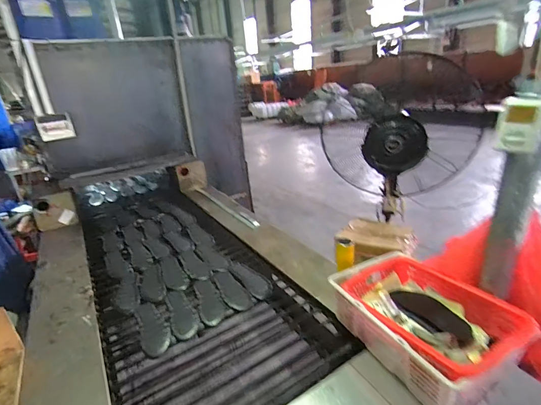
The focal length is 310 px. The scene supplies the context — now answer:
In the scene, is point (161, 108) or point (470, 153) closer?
point (470, 153)

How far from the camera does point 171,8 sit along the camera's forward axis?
241.1 cm

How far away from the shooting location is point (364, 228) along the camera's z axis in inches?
72.07

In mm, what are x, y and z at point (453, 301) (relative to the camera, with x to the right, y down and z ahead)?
(580, 316, 1002)

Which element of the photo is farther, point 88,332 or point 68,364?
point 88,332

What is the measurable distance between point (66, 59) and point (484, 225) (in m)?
2.540

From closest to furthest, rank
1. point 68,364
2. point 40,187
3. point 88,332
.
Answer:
1. point 68,364
2. point 88,332
3. point 40,187

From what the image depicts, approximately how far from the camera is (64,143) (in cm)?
216.6

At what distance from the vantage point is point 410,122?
1413 mm

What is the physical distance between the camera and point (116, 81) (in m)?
2.273

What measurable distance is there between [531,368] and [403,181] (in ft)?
3.143

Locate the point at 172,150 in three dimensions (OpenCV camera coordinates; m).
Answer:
(-0.819, -0.436, 2.547)

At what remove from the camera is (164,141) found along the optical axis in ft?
8.260

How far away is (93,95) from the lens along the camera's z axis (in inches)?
87.43

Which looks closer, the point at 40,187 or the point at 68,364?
the point at 68,364

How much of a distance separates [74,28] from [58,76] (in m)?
0.376

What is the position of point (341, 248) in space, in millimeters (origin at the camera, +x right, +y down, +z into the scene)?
(270, 177, 1182)

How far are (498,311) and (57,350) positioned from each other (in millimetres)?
1412

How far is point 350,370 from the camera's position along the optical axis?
0.932 meters

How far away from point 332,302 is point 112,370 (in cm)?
95.3

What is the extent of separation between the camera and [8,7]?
72.29 inches

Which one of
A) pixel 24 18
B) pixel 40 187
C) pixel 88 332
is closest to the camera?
pixel 88 332

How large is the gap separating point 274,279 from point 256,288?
0.234 m
